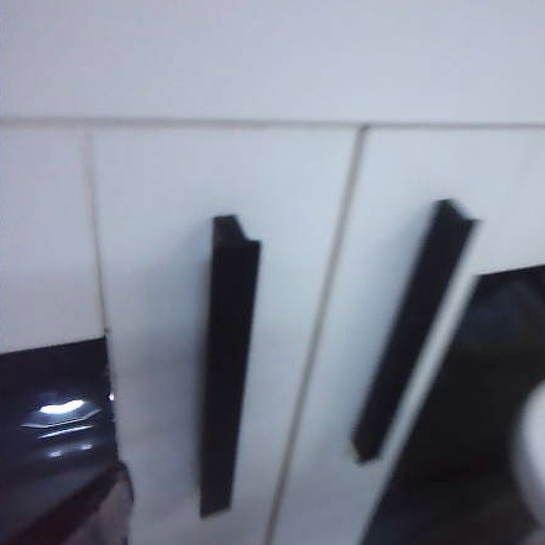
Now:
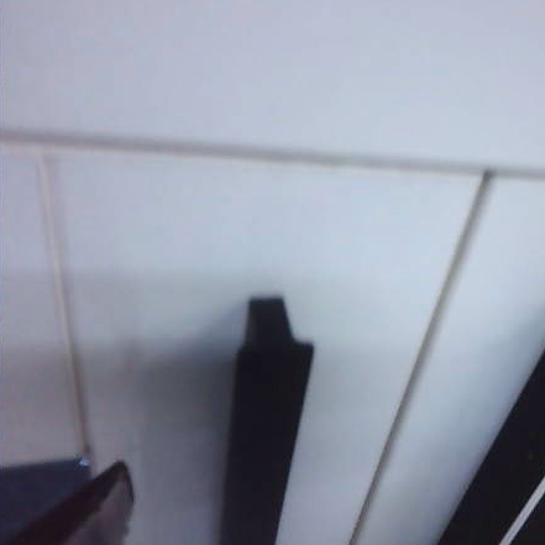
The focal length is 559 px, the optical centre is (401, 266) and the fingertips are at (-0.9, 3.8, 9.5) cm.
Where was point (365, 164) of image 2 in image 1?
[282, 125]
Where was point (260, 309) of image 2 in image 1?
[221, 223]
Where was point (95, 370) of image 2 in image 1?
[113, 273]
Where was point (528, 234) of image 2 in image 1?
[396, 165]
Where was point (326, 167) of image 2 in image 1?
[257, 128]
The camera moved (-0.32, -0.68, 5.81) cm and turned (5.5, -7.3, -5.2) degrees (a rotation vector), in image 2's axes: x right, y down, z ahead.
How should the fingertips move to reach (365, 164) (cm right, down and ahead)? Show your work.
In image 1: (282, 125)
Lens distortion: small, but the shift is too small to rely on once the turn is undone
Depth ≈ 9.1 cm
Right of the camera = (x - centre x) × depth / focal length = (365 - 401) × 9.1 / 559 = -0.6 cm
Down from the camera = (y - centre y) × depth / focal length = (164 - 266) × 9.1 / 559 = -1.7 cm
From the fingertips = (right, down, depth) - fingertips = (-0.6, -1.7, 9.1) - (-0.9, 3.8, 9.5) = (0.3, -5.5, -0.4) cm
Would closing now pinch that exact spot? no
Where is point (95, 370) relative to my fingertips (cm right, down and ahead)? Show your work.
In image 1: (113, 273)
Lens distortion: small
With the camera's turn undone = (113, 273) rotated by (-5.5, 7.3, 5.2) degrees = (195, 303)
Parallax in x = 195 - 95 = 100 px
Pixels from centre = 195 - 401 = -206 px
Depth = (focal length × move right - pixels from centre × move ahead) / parallax = (559 × (-0.32) - (-206) × 5.81) / 100 = (-178.88 - (-1196.86)) / 100 = 1017.98 / 100 = 10.2 cm
Right of the camera = (x - centre x) × depth / focal length = (95 - 401) × 10.2 / 559 = -5.6 cm
Down from the camera = (y - centre y) × depth / focal length = (370 - 266) × 10.2 / 559 = 1.9 cm
From the fingertips = (right, down, depth) - fingertips = (-5.6, 1.9, 10.2) - (-0.9, 3.8, 9.5) = (-4.7, -1.9, 0.7) cm
Would closing now pinch that exact spot? no
